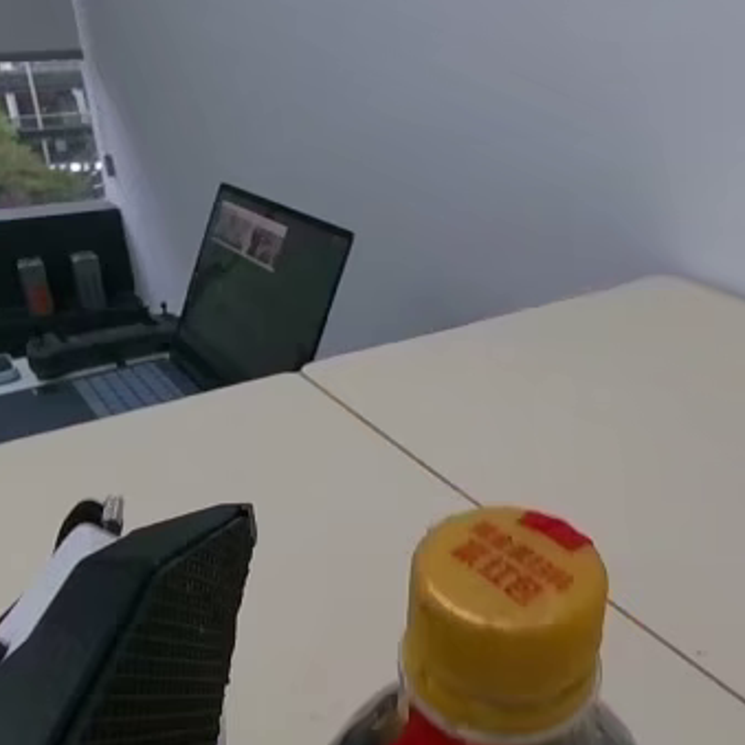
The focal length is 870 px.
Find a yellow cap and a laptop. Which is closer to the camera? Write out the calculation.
Yellow cap: at (499, 655), depth ≈ 9.6 cm
Laptop: at (271, 262), depth ≈ 82.8 cm
Comparison: 9.6 < 82.8
Answer: yellow cap
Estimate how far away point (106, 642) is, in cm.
6.6
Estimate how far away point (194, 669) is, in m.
0.083
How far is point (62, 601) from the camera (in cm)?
7.1
